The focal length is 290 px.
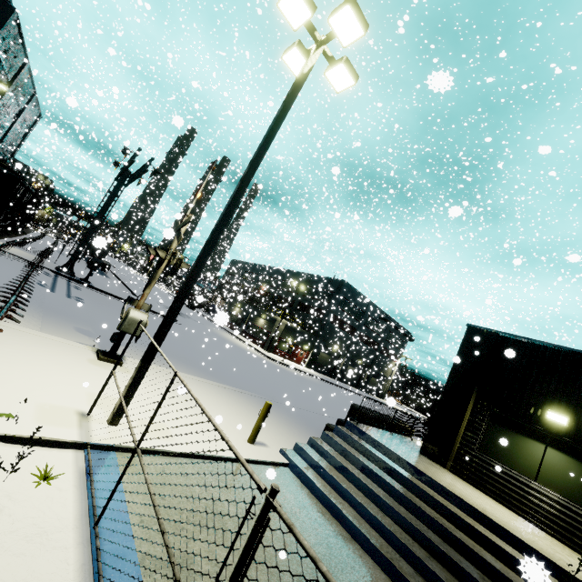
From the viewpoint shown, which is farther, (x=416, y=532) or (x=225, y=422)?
(x=225, y=422)

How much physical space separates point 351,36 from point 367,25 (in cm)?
38

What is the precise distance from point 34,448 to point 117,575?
243 centimetres

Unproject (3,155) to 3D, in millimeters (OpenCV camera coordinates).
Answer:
(-29409, -13799, 29734)

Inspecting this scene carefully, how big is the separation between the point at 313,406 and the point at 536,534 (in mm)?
12732

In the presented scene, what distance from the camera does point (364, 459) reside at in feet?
27.4

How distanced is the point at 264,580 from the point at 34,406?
471 cm

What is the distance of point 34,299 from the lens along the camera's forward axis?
11938 millimetres

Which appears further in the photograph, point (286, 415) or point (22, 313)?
point (286, 415)

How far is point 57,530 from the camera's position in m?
3.40

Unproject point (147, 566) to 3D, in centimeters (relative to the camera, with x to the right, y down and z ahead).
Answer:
(-171, 329, 346)

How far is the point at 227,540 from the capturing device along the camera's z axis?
4438mm

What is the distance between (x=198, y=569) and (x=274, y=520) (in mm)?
2023

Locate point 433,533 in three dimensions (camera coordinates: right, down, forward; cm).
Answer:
(312, 531, 638)

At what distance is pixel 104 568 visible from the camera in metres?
3.21

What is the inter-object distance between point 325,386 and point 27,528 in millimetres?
32134

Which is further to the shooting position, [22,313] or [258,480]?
[22,313]

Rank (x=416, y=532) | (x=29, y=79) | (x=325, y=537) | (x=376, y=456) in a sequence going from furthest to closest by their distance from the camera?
(x=29, y=79) → (x=376, y=456) → (x=416, y=532) → (x=325, y=537)

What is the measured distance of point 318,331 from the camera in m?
45.3

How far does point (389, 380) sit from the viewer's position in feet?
195

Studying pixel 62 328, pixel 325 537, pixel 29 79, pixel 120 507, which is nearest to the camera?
pixel 120 507

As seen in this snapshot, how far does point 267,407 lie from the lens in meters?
8.05

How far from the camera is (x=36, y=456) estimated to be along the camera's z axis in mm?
4285
